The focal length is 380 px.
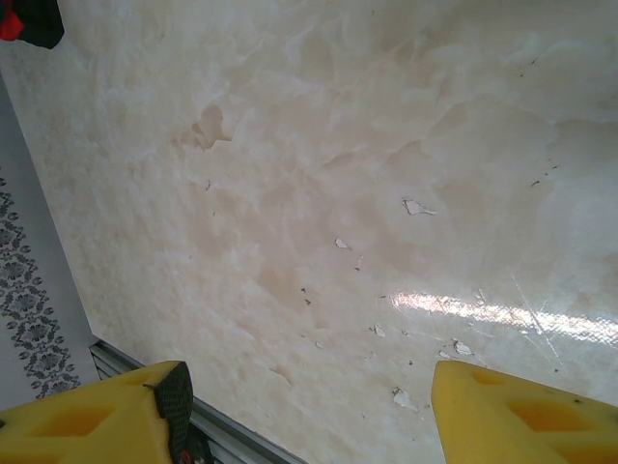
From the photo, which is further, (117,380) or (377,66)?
(377,66)

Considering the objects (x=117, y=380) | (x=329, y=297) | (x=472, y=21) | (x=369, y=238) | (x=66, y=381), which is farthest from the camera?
(x=66, y=381)

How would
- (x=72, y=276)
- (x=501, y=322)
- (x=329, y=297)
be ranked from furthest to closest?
(x=72, y=276) > (x=329, y=297) > (x=501, y=322)

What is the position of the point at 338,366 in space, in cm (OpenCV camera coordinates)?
(1.9, 8.6, 24.9)

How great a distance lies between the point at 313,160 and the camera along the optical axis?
0.210 meters

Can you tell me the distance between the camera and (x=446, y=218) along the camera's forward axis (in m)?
0.168

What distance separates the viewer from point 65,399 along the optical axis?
0.072 m

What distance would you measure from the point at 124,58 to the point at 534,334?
351 millimetres

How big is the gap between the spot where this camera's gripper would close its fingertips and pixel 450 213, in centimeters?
10.6

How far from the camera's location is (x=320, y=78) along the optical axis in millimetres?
191

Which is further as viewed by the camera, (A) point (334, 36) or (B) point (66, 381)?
(B) point (66, 381)

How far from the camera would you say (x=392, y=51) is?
16.2 cm

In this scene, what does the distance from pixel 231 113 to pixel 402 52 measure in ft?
0.405

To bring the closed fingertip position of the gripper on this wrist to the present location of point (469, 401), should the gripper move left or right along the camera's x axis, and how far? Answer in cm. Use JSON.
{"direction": "right", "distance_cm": 3.0}

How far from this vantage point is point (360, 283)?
214 mm

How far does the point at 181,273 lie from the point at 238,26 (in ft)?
0.754

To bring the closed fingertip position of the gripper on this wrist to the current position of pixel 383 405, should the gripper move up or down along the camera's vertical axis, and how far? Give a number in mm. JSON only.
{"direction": "down", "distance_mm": 68}

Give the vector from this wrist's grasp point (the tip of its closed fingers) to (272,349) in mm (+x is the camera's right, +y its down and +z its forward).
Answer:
(-29, 53, 202)

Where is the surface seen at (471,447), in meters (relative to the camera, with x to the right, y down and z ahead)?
(0.031, 0.041, 0.073)

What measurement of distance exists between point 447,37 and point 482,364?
0.144 m

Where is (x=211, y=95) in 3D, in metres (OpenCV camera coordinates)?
(-0.065, -0.094, 0.252)

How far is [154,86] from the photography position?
0.296 m

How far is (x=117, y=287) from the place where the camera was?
1.667 ft

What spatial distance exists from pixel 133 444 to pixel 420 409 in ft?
0.602

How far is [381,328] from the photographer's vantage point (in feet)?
0.700

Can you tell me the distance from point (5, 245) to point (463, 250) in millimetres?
750
